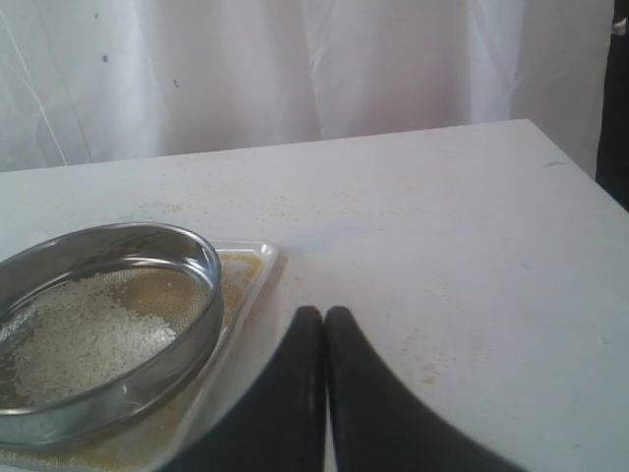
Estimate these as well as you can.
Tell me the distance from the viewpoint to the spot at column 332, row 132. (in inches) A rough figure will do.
Around 31 in.
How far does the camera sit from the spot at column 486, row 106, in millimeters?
771 mm or so.
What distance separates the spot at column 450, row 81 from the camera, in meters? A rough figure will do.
I'd estimate 0.76 m.
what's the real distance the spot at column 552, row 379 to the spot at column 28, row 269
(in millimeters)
That's roughly 417 mm.
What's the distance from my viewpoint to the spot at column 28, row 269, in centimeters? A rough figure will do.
42 cm or so.
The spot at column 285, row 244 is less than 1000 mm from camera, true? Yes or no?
Yes.
